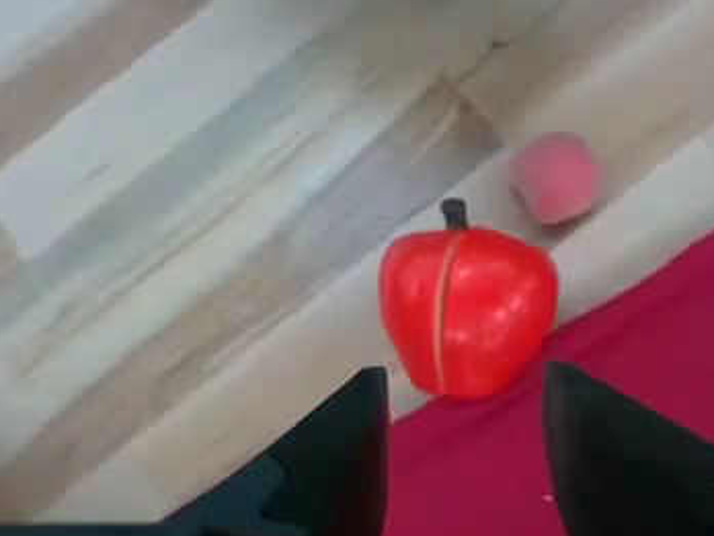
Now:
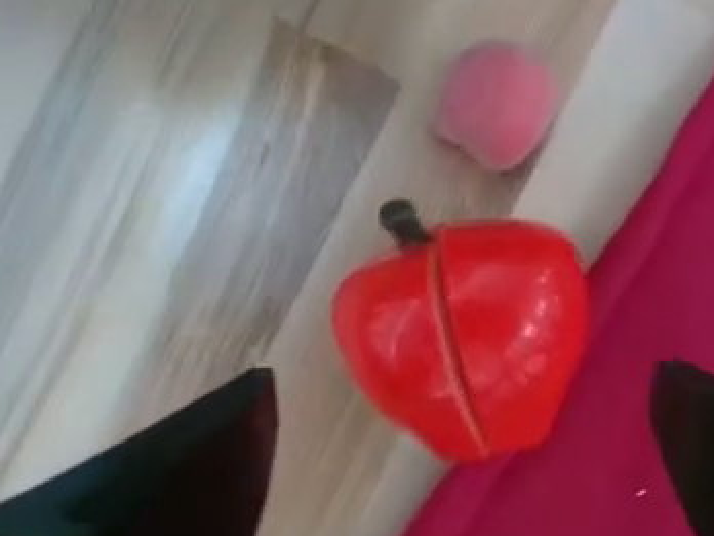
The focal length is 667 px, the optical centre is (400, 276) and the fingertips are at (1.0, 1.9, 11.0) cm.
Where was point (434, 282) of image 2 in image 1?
[454, 255]
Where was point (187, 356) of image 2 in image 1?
[287, 257]
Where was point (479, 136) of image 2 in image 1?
[536, 193]
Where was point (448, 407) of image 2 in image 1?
[428, 345]
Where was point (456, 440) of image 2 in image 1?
[426, 372]
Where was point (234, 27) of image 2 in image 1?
[413, 68]
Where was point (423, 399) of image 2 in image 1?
[416, 331]
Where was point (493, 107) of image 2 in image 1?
[553, 178]
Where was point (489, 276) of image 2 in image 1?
[493, 268]
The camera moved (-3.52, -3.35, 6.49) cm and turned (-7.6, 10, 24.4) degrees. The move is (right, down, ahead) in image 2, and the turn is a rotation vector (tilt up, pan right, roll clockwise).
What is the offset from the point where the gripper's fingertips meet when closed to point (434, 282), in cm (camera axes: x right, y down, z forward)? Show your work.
Same point in image 1: (454, 255)
Lens distortion: small
Corrected for the turn = (454, 255) rotated by (7.6, -10, -24.4) degrees = (308, 172)
Shift in x = 308 − 434 = -126 px
Pixels from centre = 308 − 400 = -92 px
Depth = (focal length × move right − pixels from centre × move ahead) / shift = (667 × (-3.52) − (-92) × 6.49) / (-126) = (-2347.84 − (-597.08)) / (-126) = -1750.76 / (-126) = 13.9 cm
Right of the camera = (x − centre x) × depth / focal length = (434 − 400) × 13.9 / 667 = 0.7 cm
Down from the camera = (y − centre y) × depth / focal length = (282 − 276) × 13.9 / 667 = 0.1 cm
Offset = (right, down, depth) − fingertips = (0.7, 0.1, 13.9) − (1.0, 1.9, 11.0) = (-0.3, -1.8, 2.9) cm
Between the fingers? no
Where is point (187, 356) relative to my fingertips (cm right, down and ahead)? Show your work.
Same point in image 1: (287, 257)
Lens distortion: small
Corrected for the turn = (287, 257) rotated by (7.6, -10, -24.4) degrees = (148, 244)
Shift in y = 244 − 356 = -112 px
Pixels from centre = 244 − 276 = -32 px
Depth = (focal length × move down − pixels from centre × move ahead) / shift = (667 × (-3.35) − (-32) × 6.49) / (-112) = (-2234.45 − (-207.68)) / (-112) = -2026.77 / (-112) = 18.1 cm
Right of the camera = (x − centre x) × depth / focal length = (187 − 400) × 18.1 / 667 = -5.8 cm
Down from the camera = (y − centre y) × depth / focal length = (356 − 276) × 18.1 / 667 = 2.2 cm
Offset = (right, down, depth) − fingertips = (-5.8, 2.2, 18.1) − (1.0, 1.9, 11.0) = (-6.8, 0.3, 7.1) cm
Between the fingers? no
